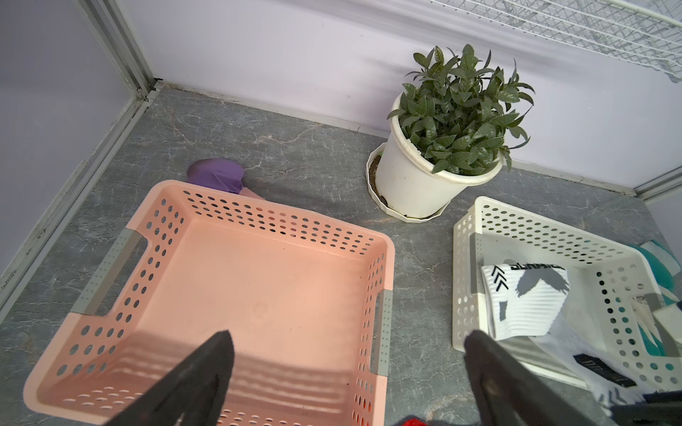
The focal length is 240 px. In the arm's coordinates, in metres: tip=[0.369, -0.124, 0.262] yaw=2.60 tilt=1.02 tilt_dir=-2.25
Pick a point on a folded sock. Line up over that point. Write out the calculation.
Folded sock: pixel (524, 298)
Spot straight below the gripper: (302, 356)
Error right in the picture: about 0.287 m
Error up in the picture: about 0.062 m
Picture right, in the arm's axes = (cos(yaw), sin(yaw)) = (cos(2.60), sin(2.60)) = (-0.857, 0.516)
Picture up, in the arm's axes = (-sin(yaw), cos(yaw)) = (-0.516, -0.857)
Move = error right * picture right + error up * picture up = 0.287 * (-0.857, 0.516) + 0.062 * (-0.516, -0.857) = (-0.278, 0.095) m
Target = tip + move = (0.369, -0.124) + (-0.278, 0.095) = (0.091, -0.029) m
Distance to move = sqrt((-0.278)^2 + 0.095^2) = 0.294 m
Lined up before moving (within 0.02 m)? 0.294 >= 0.02, so no
